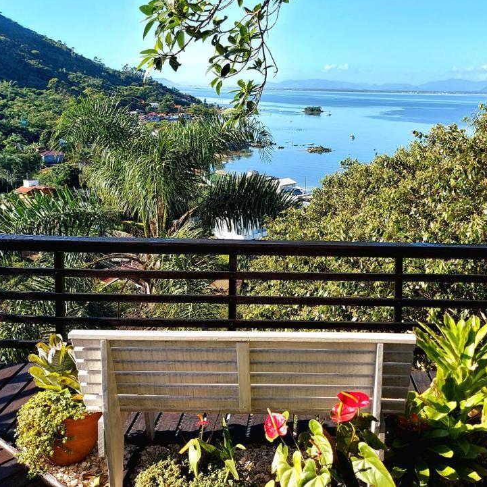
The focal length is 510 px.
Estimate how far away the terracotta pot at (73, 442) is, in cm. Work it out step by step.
Edges: (89, 412), (66, 465)
Actual size ≈ 24.8 cm
Size in the image = sqrt((89 - 66)^2 + (465 - 412)^2) = 58 px
Depth = focal length * actual size / size in the image = 510 * 24.8 / 58 = 218.1 cm
